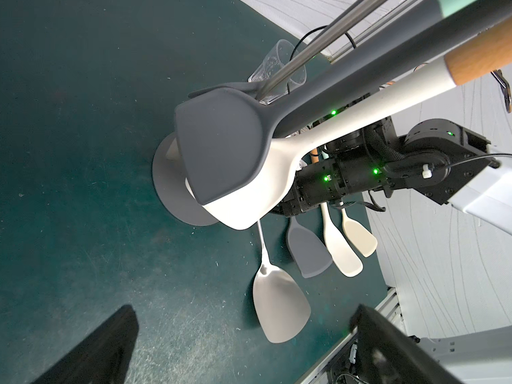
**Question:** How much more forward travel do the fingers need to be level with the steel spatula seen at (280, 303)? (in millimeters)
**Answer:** Estimated 183 millimeters.

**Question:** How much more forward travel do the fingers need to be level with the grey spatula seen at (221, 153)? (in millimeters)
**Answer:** Estimated 131 millimeters.

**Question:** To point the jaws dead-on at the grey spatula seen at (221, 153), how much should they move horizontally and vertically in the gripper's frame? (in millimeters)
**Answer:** The gripper should go 22 millimeters left and 25 millimeters up.

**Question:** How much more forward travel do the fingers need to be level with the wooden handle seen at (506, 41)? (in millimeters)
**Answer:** Estimated 52 millimeters.

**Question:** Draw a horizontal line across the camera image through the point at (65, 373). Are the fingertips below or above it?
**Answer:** In the camera image, the fingertips are above the point at (65, 373).

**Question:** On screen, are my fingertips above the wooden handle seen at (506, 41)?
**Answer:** Nope.

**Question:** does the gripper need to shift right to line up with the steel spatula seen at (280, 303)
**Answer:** Yep

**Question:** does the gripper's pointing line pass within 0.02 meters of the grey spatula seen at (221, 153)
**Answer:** Nope

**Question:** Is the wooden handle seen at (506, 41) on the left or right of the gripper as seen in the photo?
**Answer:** My answer: right.

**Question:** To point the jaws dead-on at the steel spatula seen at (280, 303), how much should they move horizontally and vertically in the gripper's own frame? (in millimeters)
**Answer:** Move 54 millimeters right and 223 millimeters down.

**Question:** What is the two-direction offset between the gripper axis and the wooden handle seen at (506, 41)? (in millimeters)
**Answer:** It's 113 millimeters right and 98 millimeters up.

